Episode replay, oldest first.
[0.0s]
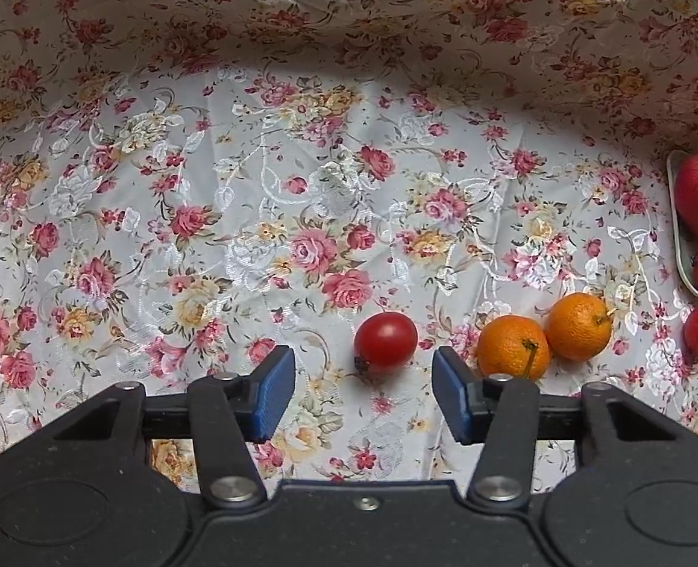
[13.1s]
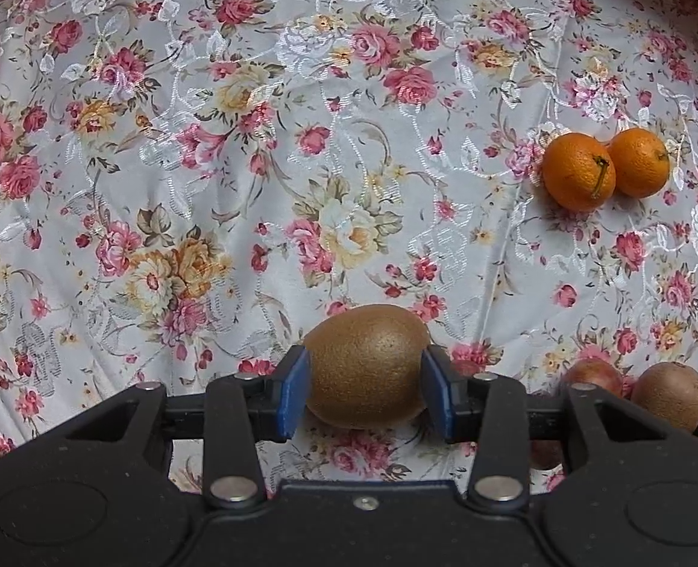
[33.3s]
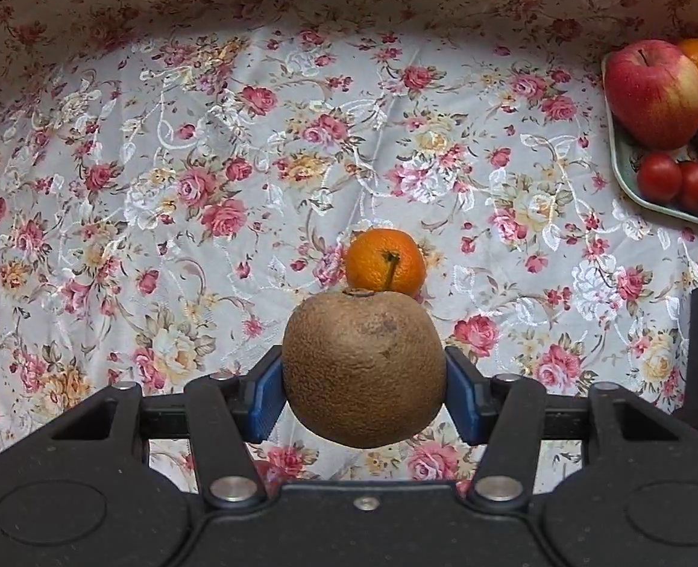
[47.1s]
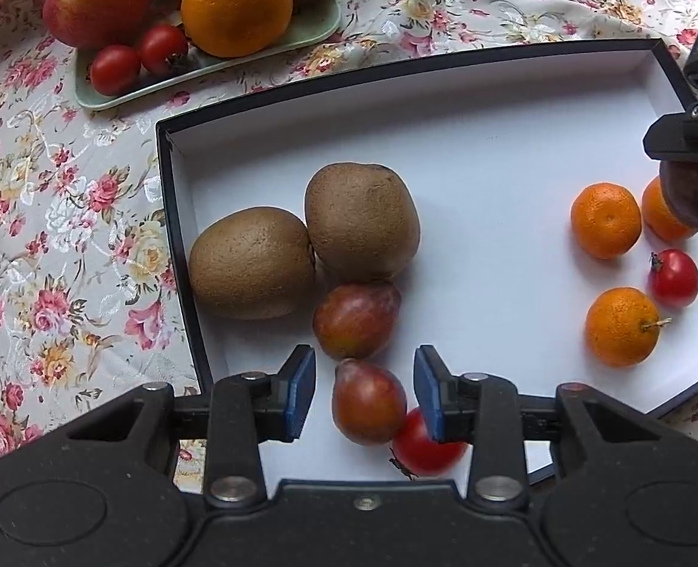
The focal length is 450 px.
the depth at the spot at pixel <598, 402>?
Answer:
8.4 centimeters
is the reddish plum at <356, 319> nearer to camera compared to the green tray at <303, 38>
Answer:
Yes
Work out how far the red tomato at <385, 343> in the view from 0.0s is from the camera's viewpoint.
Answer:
23.1 centimeters
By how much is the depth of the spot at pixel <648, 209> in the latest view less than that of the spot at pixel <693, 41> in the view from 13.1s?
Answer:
4.1 centimeters
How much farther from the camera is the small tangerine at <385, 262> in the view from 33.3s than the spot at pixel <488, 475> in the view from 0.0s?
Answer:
16.2 centimeters
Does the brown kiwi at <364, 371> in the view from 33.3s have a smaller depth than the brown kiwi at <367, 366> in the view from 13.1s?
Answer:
Yes
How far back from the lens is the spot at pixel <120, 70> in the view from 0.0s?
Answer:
30.5 centimeters
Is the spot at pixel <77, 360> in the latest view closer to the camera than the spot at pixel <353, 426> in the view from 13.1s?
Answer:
No
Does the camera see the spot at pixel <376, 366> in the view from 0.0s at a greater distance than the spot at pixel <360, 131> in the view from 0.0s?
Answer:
No
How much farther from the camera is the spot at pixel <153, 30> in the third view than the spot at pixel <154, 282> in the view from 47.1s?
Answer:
9.3 centimeters
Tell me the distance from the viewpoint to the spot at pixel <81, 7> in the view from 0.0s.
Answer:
26.0 centimeters
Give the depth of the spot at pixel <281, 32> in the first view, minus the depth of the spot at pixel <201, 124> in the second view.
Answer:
9.6 centimeters
